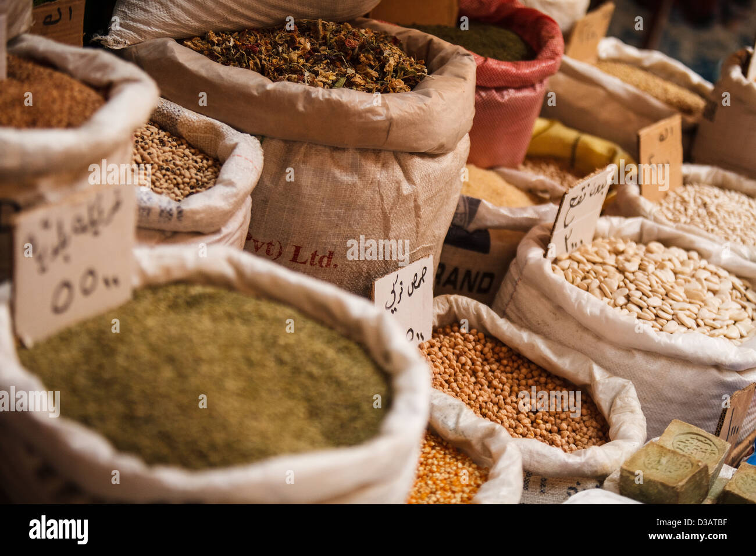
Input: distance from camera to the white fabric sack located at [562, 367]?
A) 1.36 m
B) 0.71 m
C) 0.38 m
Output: A
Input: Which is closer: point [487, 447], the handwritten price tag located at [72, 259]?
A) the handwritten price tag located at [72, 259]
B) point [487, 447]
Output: A
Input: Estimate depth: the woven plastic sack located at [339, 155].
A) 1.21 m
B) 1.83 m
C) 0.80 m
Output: A
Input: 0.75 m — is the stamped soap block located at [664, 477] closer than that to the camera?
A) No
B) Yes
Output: A
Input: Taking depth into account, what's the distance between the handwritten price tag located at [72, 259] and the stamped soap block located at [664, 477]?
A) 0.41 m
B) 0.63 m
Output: B
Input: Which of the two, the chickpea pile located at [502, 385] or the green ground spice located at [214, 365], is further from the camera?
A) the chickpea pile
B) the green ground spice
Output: A
